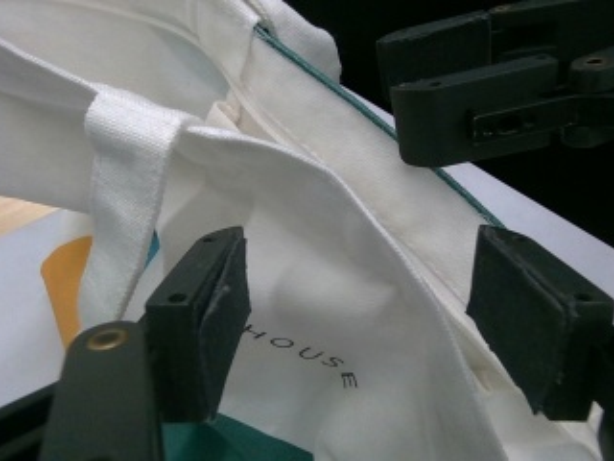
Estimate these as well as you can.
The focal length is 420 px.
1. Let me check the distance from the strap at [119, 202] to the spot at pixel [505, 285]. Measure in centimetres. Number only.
8.6
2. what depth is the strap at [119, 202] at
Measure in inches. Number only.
3.8
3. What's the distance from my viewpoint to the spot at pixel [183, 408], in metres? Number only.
0.068
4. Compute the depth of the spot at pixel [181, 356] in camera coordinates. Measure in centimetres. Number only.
6.8
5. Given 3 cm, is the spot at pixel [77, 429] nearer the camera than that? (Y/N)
N
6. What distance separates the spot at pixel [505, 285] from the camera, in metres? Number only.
0.082
